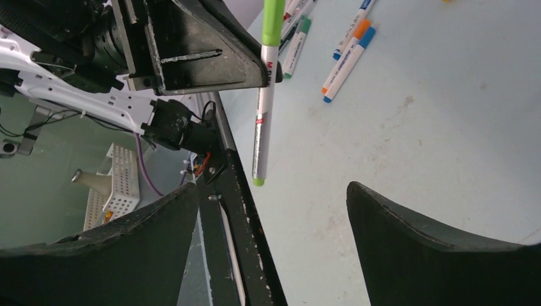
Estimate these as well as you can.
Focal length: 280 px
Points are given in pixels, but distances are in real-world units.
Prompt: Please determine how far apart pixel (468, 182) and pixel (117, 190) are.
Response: 83.0 centimetres

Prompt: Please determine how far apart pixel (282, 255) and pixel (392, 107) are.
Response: 24.0 centimetres

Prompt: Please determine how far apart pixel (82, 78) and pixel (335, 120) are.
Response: 30.5 centimetres

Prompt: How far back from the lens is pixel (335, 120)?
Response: 39.0 centimetres

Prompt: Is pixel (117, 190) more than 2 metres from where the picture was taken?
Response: No

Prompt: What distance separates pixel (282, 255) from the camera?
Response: 37.4 centimetres

